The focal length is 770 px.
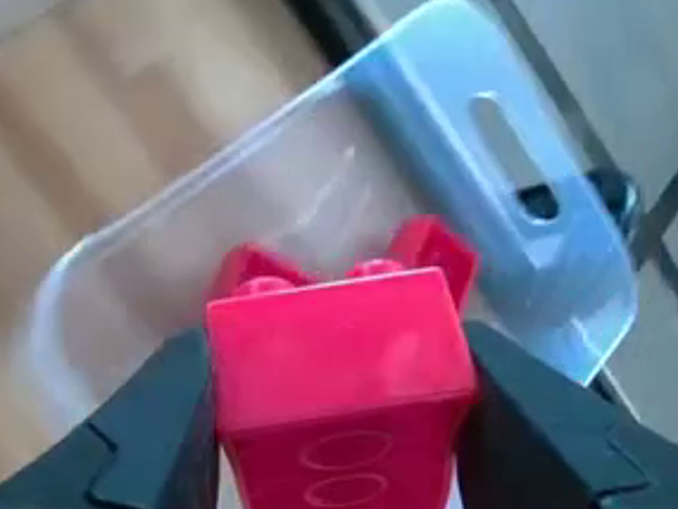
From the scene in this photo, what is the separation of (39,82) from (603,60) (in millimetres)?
2014

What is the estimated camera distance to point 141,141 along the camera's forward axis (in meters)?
0.279

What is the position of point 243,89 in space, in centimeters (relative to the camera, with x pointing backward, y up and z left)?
(-31.0, 6.7, 3.9)

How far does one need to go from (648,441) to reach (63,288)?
8.46 inches

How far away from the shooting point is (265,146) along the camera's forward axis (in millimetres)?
310

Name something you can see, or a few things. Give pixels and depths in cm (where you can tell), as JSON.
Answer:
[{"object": "red block", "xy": [339, 403], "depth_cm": 8.8}, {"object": "clear bin", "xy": [431, 153]}]

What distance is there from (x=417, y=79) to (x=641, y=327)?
5.823ft

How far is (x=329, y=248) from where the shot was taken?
32.1 centimetres

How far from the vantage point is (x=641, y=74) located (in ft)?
7.082

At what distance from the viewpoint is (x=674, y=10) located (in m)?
2.343

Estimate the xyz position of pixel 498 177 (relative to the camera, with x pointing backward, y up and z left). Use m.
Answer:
(-0.315, 0.031, -0.062)

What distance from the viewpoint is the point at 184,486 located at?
0.075 metres

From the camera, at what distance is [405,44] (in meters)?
0.291

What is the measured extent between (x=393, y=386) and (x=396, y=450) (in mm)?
12

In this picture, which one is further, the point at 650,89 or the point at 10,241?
the point at 650,89

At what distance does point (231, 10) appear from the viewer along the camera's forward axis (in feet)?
1.027

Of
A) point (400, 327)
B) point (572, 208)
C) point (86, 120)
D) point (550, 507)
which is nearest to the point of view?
point (550, 507)

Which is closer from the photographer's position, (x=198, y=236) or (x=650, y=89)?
(x=198, y=236)
